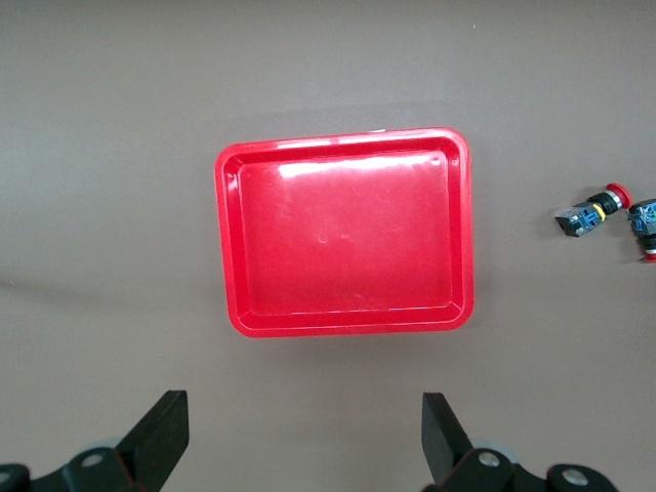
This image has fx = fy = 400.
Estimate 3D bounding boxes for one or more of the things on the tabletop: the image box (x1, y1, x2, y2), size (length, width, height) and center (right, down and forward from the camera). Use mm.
red plastic tray: [215, 128, 475, 337], [326, 262, 28], [22, -13, 536] mm

